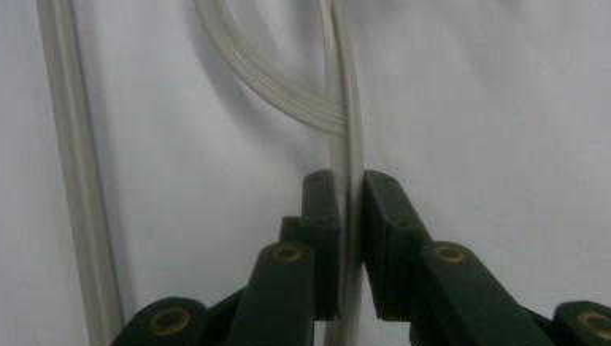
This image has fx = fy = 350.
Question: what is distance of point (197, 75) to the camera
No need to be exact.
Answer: Depth: 0.13 meters.

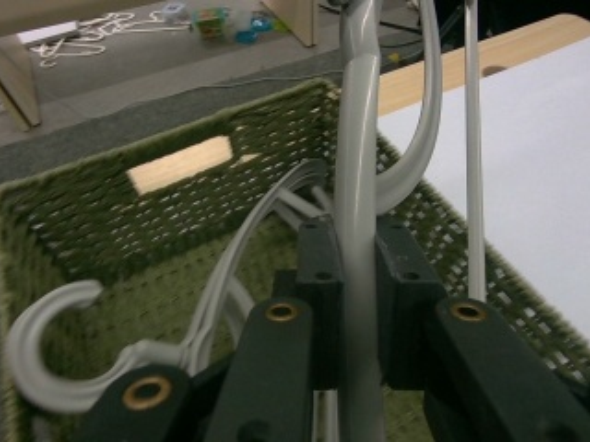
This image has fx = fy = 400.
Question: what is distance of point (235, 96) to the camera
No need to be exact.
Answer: Depth: 1.62 meters.

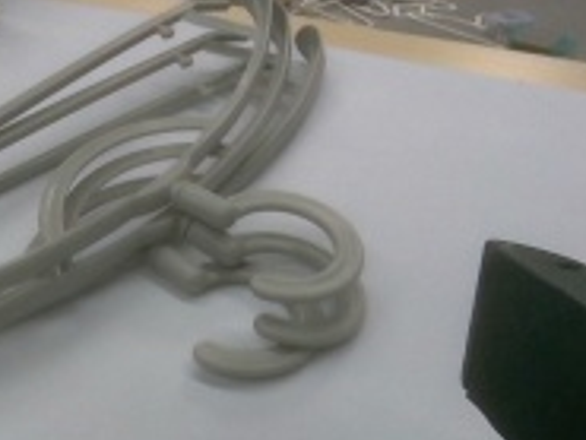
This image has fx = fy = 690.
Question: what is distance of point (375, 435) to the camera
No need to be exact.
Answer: Depth: 0.24 meters.

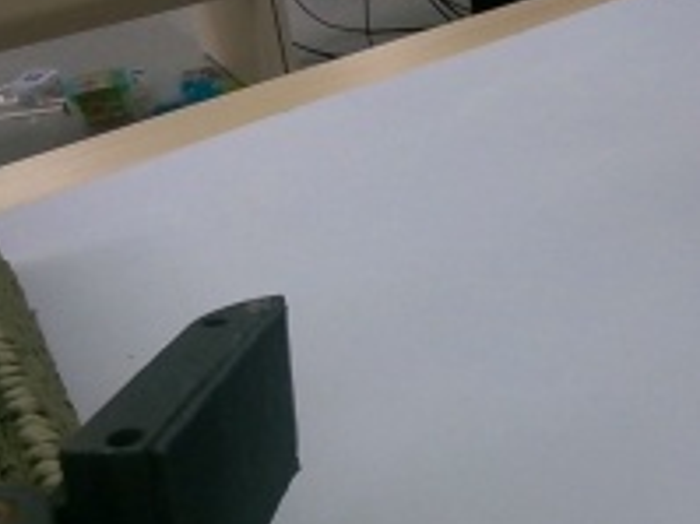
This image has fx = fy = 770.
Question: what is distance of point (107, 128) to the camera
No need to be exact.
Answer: Depth: 2.01 meters.

